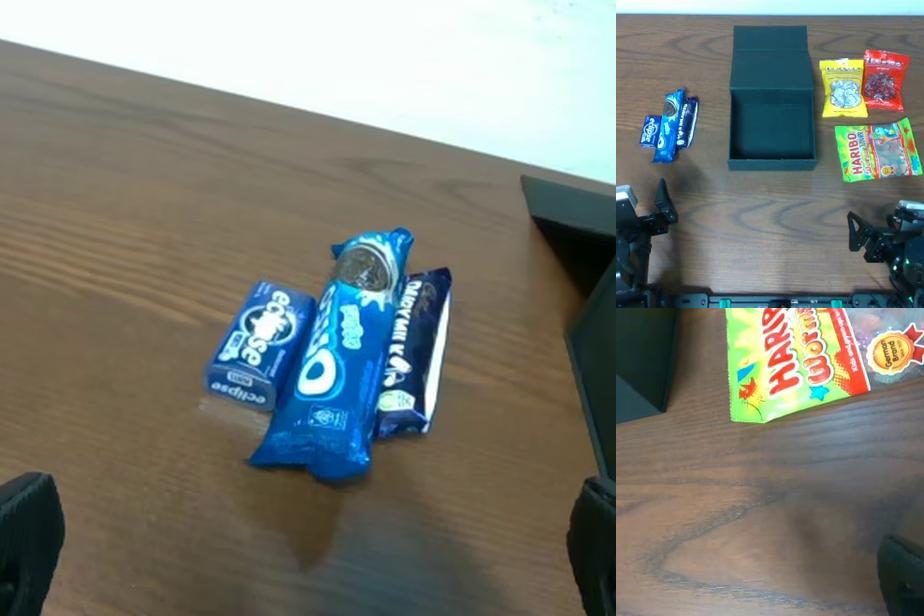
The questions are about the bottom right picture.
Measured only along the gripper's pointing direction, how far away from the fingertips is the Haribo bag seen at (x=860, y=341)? 13.0 centimetres
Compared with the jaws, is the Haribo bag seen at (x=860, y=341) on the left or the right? Right
